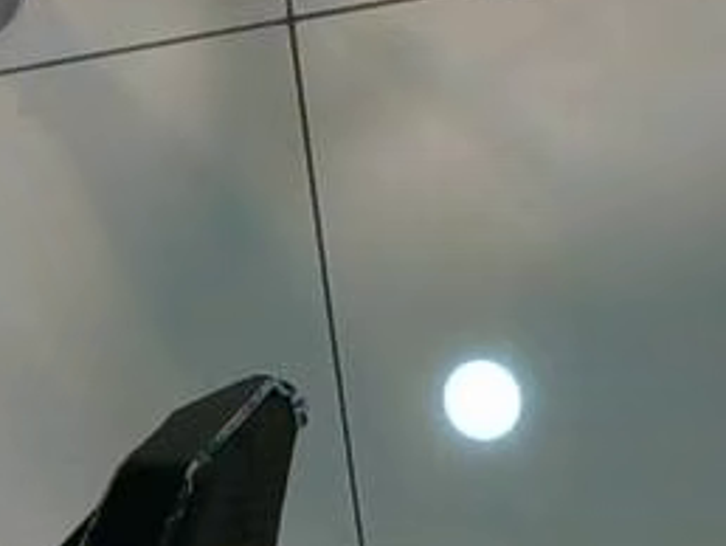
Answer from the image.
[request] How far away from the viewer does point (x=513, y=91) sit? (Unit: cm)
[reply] About 72.2 cm.
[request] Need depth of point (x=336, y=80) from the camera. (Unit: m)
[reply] About 0.775 m.
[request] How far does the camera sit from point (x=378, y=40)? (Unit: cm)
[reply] About 76.2 cm.
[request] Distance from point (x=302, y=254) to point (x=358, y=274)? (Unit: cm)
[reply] About 4.1 cm.
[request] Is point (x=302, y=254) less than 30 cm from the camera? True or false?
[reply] False.
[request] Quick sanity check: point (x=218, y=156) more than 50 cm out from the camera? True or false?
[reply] True.
